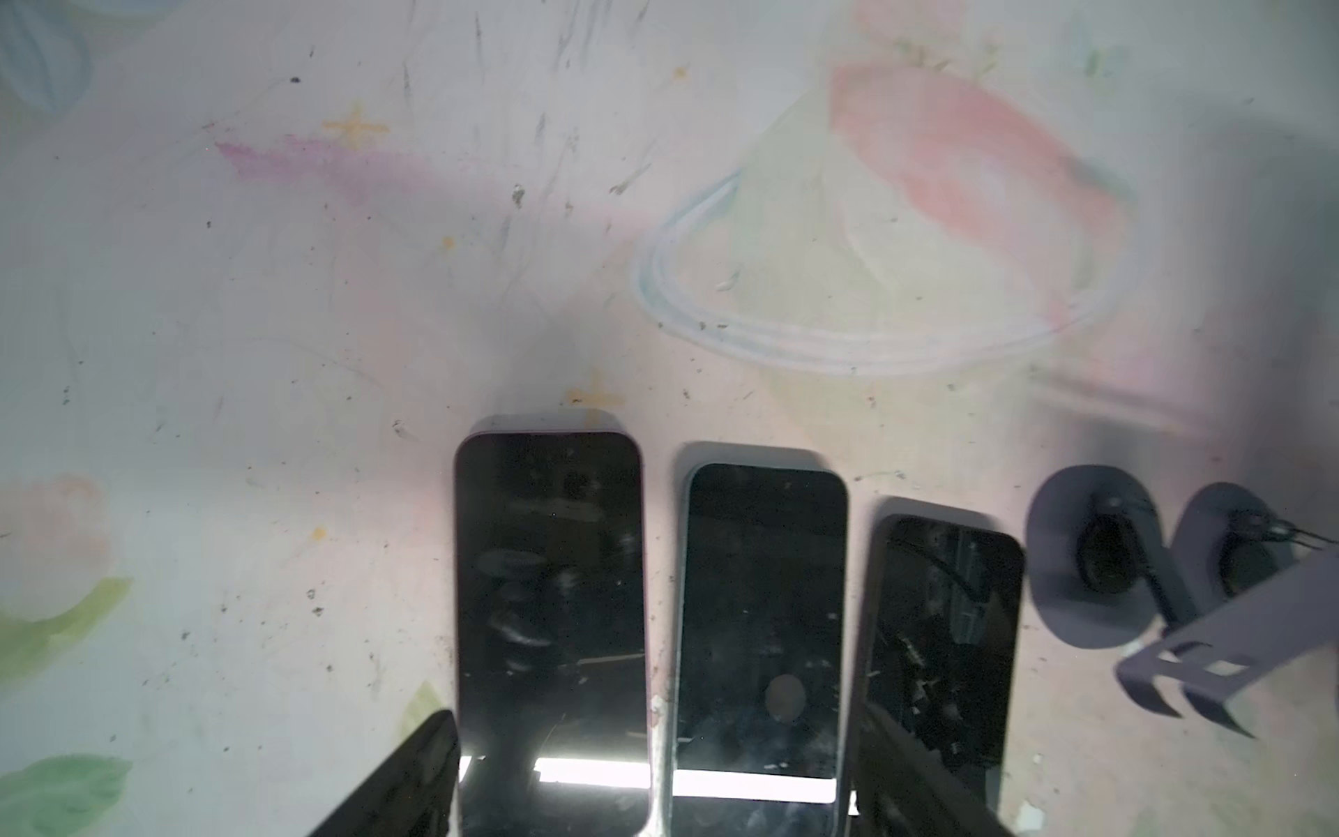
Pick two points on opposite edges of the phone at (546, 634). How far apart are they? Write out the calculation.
Actual size: about 7.1 cm
Opposite edges: (458, 636), (645, 633)
Apparent size = sqrt((645 - 458)^2 + (636 - 633)^2) = 187 px
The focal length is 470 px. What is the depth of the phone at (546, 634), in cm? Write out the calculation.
Depth = focal length * actual size / apparent size = 470 * 7.1 / 187 = 17.8 cm
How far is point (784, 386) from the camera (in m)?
0.212
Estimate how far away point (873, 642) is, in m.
0.206
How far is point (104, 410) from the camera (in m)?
0.169
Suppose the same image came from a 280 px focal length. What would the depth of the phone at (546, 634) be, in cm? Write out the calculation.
Depth = focal length * actual size / apparent size = 280 * 7.1 / 187 = 10.6 cm
